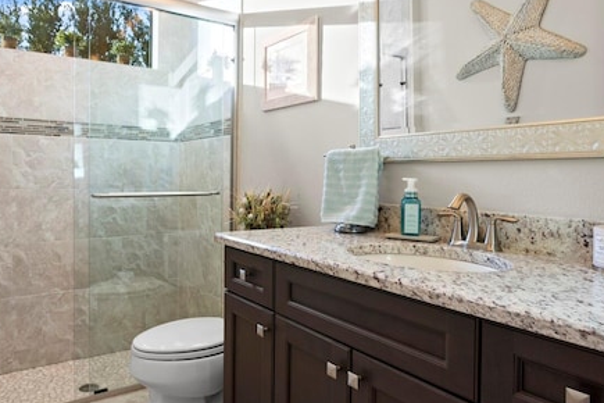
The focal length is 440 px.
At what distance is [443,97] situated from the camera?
4.72 feet

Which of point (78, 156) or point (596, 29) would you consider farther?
point (78, 156)

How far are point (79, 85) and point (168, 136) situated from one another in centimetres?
56

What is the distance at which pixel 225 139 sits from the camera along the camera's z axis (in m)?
2.48

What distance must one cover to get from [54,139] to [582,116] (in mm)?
2637

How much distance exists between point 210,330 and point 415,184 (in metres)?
1.11

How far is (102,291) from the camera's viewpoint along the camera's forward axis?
7.81 ft

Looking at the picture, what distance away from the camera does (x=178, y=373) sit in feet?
5.75

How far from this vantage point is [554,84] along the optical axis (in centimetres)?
118

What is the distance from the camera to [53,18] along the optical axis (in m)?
2.33

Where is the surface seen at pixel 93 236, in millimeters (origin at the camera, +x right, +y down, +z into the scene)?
(-1132, 191, 2344)

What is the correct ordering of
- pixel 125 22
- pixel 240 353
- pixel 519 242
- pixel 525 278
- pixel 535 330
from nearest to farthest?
pixel 535 330, pixel 525 278, pixel 519 242, pixel 240 353, pixel 125 22

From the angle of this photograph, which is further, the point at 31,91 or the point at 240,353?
the point at 31,91

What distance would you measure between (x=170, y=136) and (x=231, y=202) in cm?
52

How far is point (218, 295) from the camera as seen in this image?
7.98 ft

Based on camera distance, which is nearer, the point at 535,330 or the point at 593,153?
the point at 535,330

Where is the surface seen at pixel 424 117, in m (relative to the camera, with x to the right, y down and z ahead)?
(0.40, -0.28, 1.50)

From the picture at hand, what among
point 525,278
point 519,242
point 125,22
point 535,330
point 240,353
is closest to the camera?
point 535,330

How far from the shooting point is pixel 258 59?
229cm

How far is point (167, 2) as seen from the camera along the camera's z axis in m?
2.19

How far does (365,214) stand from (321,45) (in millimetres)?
811

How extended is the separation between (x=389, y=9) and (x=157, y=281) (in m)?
1.88

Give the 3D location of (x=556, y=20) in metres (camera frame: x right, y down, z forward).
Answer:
(0.65, -0.47, 1.16)
